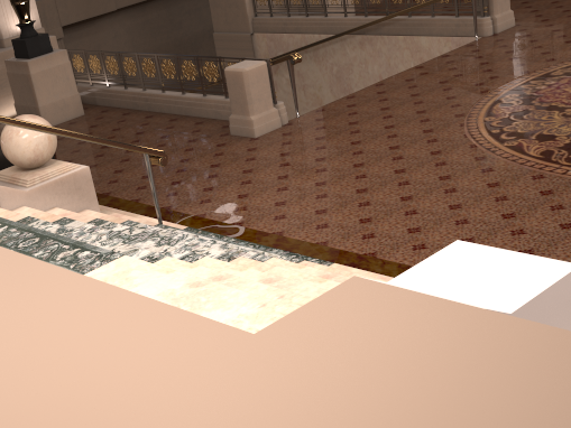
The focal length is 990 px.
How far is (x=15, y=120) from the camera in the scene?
7602 millimetres

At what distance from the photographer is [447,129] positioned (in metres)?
10.9

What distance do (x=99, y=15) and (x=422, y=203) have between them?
16368 millimetres

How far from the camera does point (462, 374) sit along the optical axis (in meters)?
4.30

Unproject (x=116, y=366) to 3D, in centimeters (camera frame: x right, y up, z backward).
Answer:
(-84, -76, -485)

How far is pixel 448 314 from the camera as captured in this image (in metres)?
4.85

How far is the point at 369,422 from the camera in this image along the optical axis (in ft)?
13.3

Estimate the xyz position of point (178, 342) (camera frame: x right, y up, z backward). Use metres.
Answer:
(-0.54, -0.66, -5.00)

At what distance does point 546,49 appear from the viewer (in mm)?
13487

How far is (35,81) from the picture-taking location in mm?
13824

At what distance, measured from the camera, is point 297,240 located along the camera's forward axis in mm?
8637

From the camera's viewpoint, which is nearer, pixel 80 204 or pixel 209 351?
pixel 209 351

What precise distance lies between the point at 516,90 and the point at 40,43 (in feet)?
21.3

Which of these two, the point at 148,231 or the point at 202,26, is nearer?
the point at 148,231

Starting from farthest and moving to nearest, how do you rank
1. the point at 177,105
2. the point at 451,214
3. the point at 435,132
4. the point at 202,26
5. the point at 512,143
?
the point at 202,26
the point at 177,105
the point at 435,132
the point at 512,143
the point at 451,214

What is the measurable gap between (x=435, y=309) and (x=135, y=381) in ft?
4.98

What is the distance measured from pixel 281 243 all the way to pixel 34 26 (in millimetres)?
8469

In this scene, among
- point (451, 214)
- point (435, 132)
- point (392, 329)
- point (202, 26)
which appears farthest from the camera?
point (202, 26)

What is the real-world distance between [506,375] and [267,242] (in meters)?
4.61

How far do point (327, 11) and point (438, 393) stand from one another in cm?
1343

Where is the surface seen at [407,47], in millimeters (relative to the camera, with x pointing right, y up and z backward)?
(1879, 2553, -15842)

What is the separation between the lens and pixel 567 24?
48.2 feet

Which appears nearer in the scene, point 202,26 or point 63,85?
point 63,85
